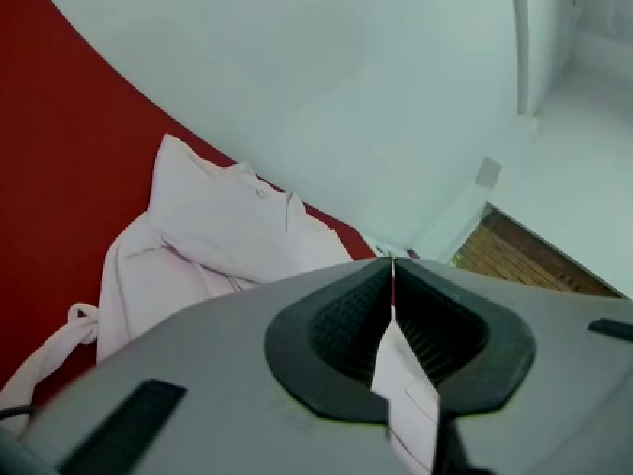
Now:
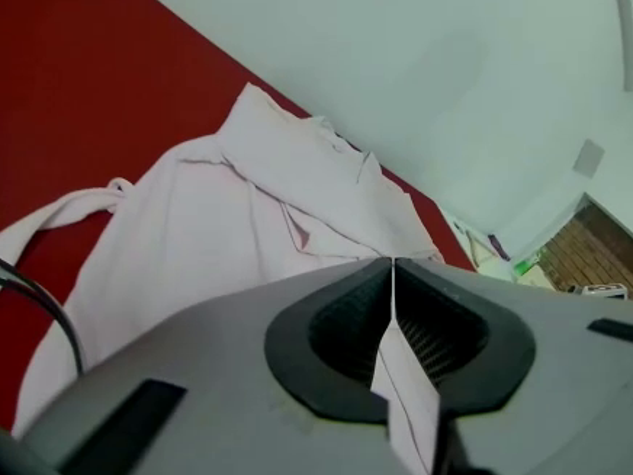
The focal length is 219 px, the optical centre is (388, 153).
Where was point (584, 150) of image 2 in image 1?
[484, 166]
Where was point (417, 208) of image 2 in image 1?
[343, 242]
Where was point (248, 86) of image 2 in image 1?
[167, 138]
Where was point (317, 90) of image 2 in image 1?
[235, 131]
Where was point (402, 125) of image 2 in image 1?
[322, 161]
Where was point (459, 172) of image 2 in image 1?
[376, 198]
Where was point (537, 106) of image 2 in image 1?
[443, 135]
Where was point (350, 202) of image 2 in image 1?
[287, 255]
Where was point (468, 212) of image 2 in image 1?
[384, 232]
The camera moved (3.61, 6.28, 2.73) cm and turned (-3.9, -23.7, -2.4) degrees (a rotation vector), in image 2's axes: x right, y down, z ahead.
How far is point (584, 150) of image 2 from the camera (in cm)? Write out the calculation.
Same point in image 1: (484, 166)
Lens distortion: too large to triangulate
Depth by eye ≈ 109.4 cm
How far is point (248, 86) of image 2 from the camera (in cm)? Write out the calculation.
Same point in image 1: (167, 138)
Lens distortion: too large to triangulate
Depth by eye ≈ 35.9 cm
